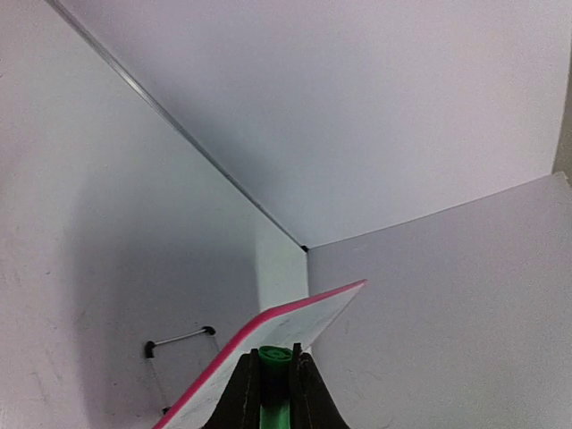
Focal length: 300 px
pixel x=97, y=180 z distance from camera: 38.6 centimeters
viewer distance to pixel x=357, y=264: 97.3 centimeters
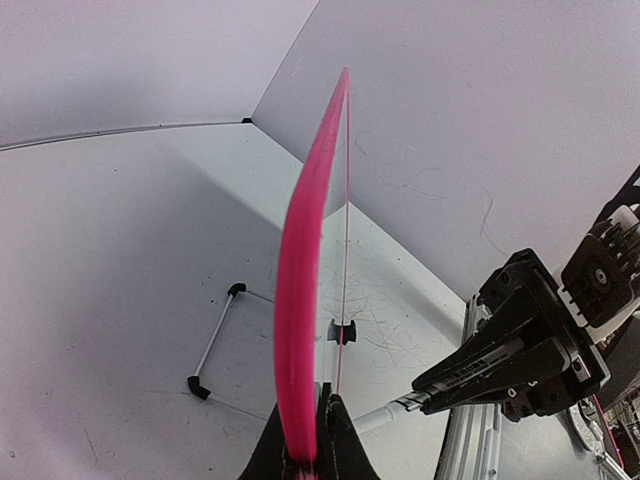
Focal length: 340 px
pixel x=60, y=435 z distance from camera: 18.2 centimeters
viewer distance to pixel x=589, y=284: 12.5 centimeters
